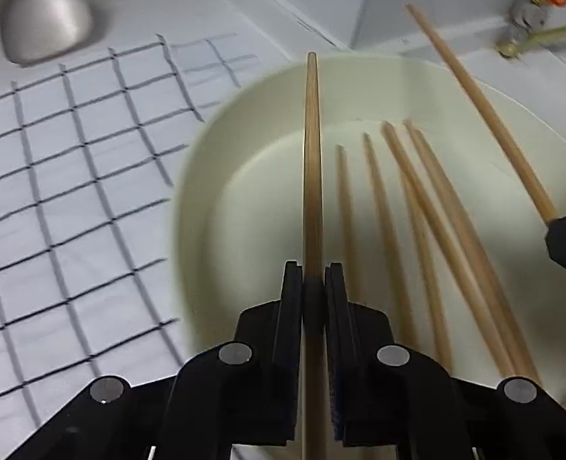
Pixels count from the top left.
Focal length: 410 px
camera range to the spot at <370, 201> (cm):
26.5
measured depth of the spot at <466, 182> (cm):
28.5
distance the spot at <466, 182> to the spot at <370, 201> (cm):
8.4
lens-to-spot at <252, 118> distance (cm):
24.4
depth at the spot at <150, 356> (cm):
21.6
